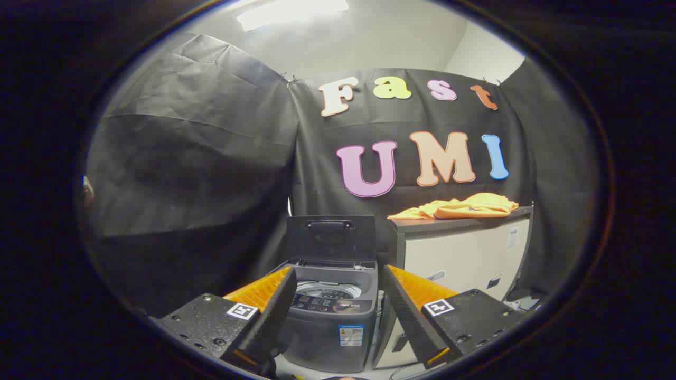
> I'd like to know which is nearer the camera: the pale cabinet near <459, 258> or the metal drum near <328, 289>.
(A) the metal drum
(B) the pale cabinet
B
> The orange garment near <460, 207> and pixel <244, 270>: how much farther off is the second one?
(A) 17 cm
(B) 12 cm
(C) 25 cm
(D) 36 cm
C
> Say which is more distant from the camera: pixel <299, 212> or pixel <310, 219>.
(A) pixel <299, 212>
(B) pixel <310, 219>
A
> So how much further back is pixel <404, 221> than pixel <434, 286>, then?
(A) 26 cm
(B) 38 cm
A
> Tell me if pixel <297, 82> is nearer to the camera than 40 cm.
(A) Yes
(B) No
B
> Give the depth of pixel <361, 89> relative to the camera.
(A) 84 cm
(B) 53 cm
A
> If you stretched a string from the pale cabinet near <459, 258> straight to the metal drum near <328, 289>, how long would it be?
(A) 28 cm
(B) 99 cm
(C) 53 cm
C
